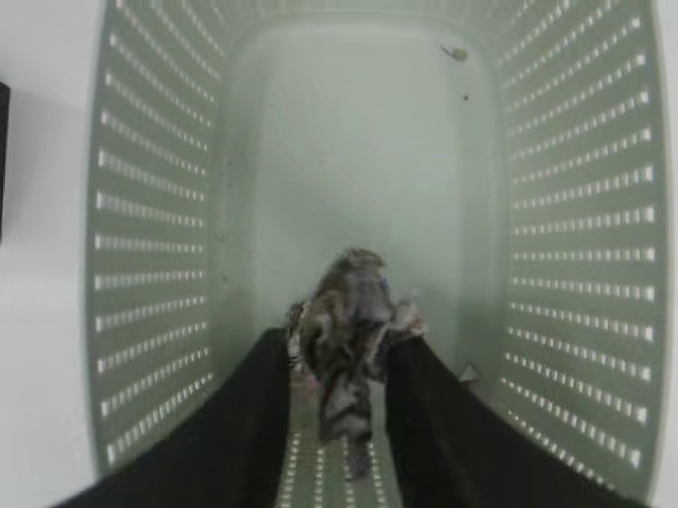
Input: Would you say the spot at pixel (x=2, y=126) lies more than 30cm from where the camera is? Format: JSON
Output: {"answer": false}
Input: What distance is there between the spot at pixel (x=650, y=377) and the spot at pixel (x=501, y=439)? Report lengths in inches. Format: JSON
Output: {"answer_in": 3.7}
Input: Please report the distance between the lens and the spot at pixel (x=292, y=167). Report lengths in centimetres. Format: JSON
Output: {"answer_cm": 23.0}
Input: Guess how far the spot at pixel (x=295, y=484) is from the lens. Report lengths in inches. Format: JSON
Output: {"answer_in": 7.0}
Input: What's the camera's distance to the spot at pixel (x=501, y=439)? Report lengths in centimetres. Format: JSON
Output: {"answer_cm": 7.5}
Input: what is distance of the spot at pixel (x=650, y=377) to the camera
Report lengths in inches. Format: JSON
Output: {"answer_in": 5.7}
